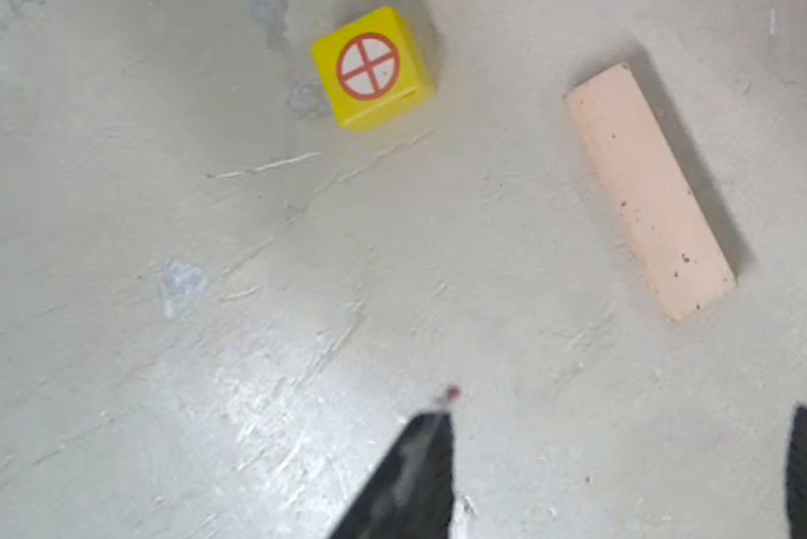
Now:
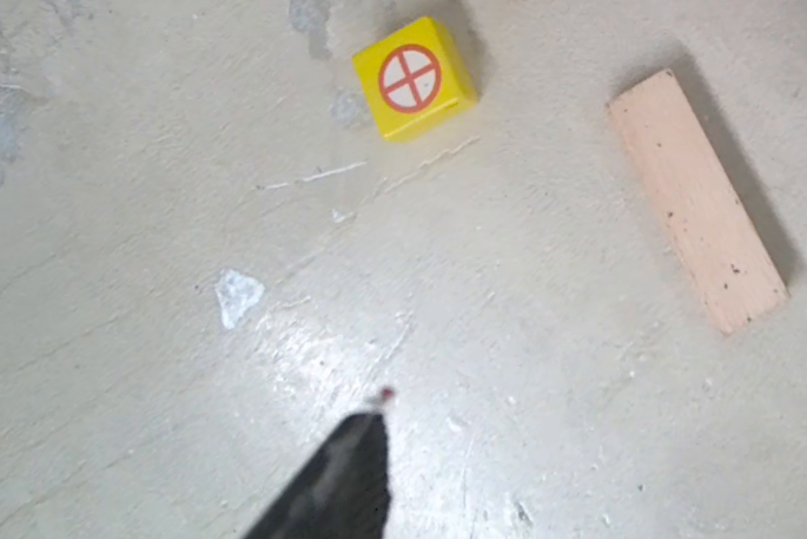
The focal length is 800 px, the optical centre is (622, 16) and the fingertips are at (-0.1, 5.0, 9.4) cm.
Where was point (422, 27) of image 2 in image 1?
[382, 16]
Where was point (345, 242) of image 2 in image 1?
[297, 231]
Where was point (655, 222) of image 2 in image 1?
[608, 213]
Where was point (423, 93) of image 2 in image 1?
[381, 82]
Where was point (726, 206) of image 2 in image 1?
[678, 198]
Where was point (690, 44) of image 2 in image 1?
[646, 41]
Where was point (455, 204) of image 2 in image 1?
[409, 194]
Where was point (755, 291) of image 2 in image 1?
[705, 280]
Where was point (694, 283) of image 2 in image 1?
[645, 273]
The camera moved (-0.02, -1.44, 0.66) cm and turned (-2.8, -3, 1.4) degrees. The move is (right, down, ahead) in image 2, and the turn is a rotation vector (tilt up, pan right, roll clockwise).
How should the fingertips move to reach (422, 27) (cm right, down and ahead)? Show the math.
Match in image 1: (382, 16)
Lens distortion: small
Without the rotation = (382, 16) rotated by (2.8, 3, -1.4) degrees = (426, -18)
Disparity in y = -18 − 27 = -45 px
Pixels from centre = -18 − 16 = -34 px
Depth = (focal length × move down − pixels from centre × move ahead) / disparity = (800 × (-1.44) − (-34) × 0.66) / (-45) = (-1152 − (-22.44)) / (-45) = -1129.56 / (-45) = 25.1 cm
Right of the camera = (x − centre x) × depth / focal length = (422 − 622) × 25.1 / 800 = -6.3 cm
Down from the camera = (y − centre y) × depth / focal length = (27 − 16) × 25.1 / 800 = 0.3 cm
Offset = (right, down, depth) − fingertips = (-6.3, 0.3, 25.1) − (-0.1, 5.0, 9.4) = (-6.2, -4.7, 15.7) cm
Between the fingers? no
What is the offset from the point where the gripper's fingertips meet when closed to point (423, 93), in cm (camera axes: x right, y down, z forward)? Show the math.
Match in image 1: (381, 82)
Lens distortion: small
Without the rotation = (381, 82) rotated by (2.8, 3, -1.4) degrees = (428, 47)
Disparity in y = 47 − 93 = -46 px
Pixels from centre = 47 − 16 = 31 px
Depth = (focal length × move down − pixels from centre × move ahead) / disparity = (800 × (-1.44) − 31 × 0.66) / (-46) = (-1152 − 20.46) / (-46) = -1172.46 / (-46) = 25.5 cm
Right of the camera = (x − centre x) × depth / focal length = (423 − 622) × 25.5 / 800 = -6.3 cm
Down from the camera = (y − centre y) × depth / focal length = (93 − 16) × 25.5 / 800 = 2.5 cm
Offset = (right, down, depth) − fingertips = (-6.3, 2.5, 25.5) − (-0.1, 5.0, 9.4) = (-6.2, -2.5, 16.1) cm
Between the fingers? no
